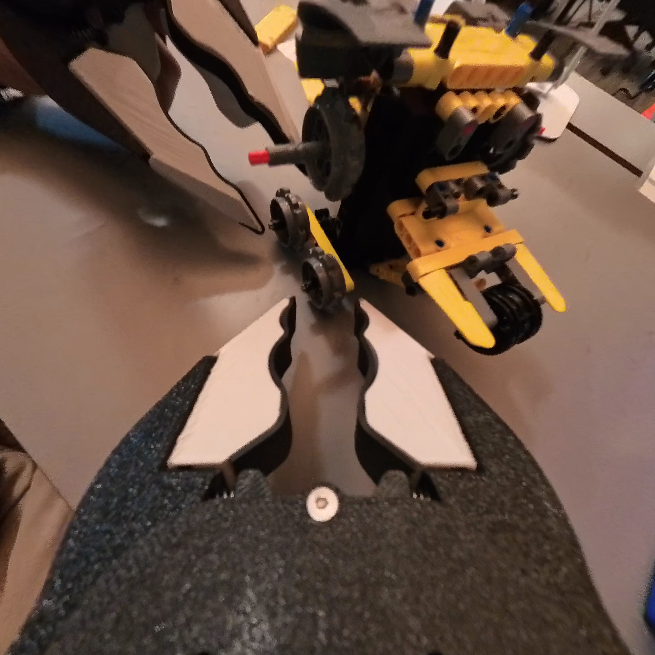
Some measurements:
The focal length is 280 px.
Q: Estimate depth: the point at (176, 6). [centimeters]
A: 12.9cm
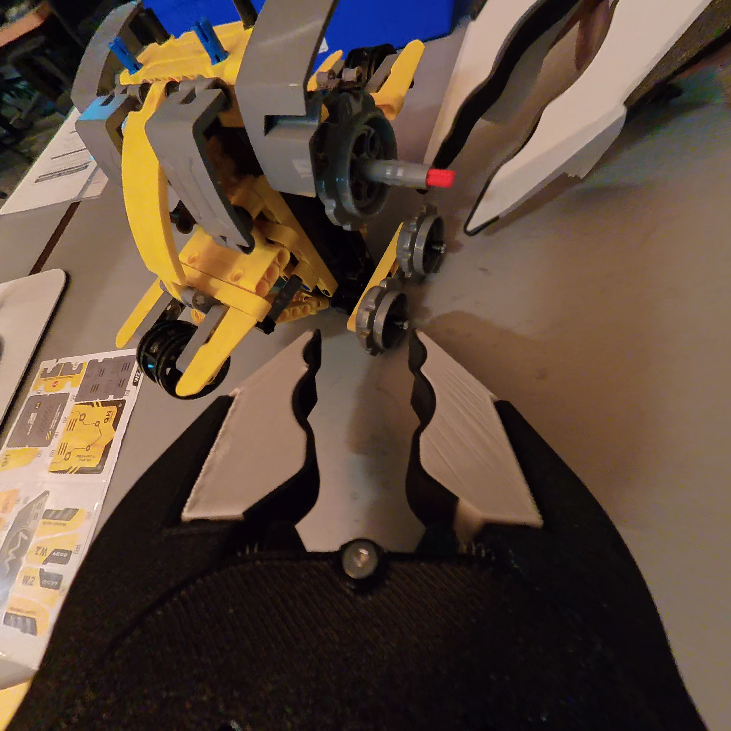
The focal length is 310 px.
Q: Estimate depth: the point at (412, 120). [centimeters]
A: 24.3cm
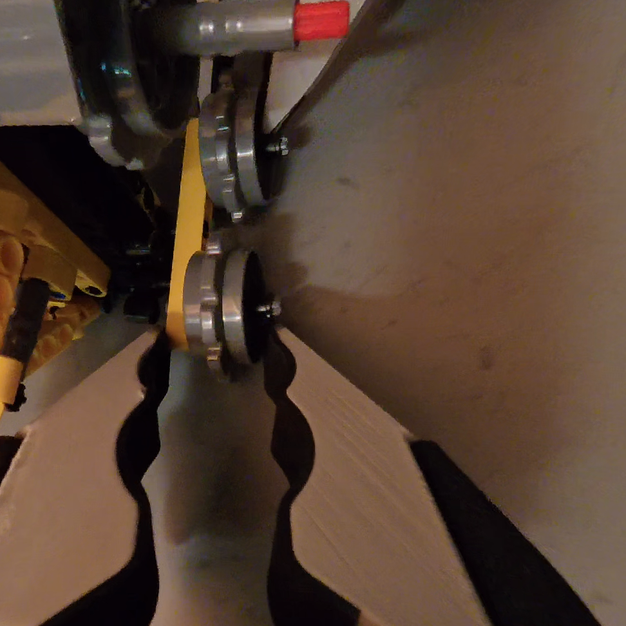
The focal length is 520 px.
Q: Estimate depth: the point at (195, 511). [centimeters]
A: 13.9cm
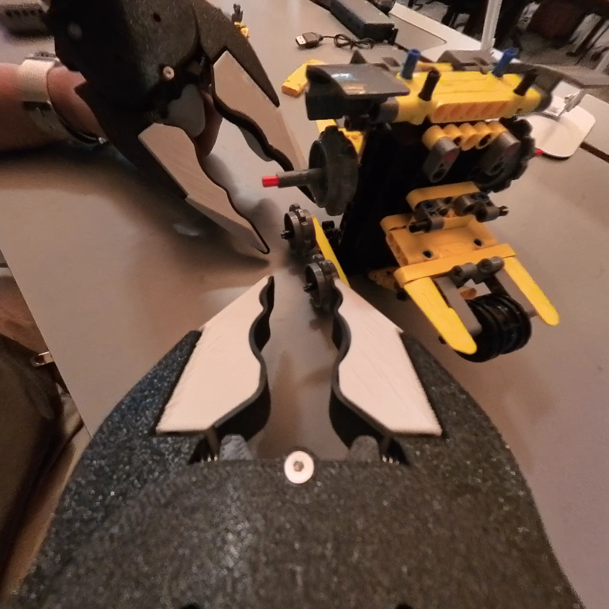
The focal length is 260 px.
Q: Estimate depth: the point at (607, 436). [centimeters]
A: 16.7cm
